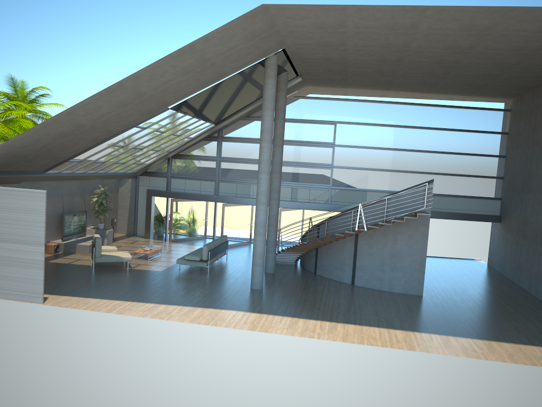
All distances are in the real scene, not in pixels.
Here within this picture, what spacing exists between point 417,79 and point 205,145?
930cm

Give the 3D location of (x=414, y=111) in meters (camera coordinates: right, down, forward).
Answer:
(6.01, -3.84, 19.64)

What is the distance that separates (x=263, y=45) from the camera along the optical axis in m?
12.6

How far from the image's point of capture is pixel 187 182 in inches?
834

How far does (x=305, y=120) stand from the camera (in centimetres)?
1978

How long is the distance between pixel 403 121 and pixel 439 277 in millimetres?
6617

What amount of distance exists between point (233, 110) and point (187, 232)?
264 inches

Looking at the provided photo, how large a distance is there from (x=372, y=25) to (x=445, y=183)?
1077 centimetres

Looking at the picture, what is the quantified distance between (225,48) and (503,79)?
9.94 metres

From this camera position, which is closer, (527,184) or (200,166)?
(527,184)

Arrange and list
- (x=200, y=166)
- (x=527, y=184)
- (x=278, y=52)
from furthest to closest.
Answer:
(x=200, y=166) > (x=527, y=184) > (x=278, y=52)

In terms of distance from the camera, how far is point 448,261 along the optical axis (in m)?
21.0

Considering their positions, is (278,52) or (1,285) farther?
(278,52)

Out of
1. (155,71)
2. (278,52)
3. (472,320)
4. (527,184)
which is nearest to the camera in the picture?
(155,71)

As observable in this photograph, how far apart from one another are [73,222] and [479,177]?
16.6m

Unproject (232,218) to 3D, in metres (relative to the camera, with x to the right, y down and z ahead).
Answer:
(-1.70, 0.67, 20.84)

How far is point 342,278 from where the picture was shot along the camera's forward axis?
15.7 m

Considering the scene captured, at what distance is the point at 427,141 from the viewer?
19703 millimetres

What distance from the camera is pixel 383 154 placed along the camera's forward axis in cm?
1973

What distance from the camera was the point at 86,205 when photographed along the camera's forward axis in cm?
1984

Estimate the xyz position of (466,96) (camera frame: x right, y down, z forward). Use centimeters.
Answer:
(808, -443, 1939)

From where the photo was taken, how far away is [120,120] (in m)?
13.4
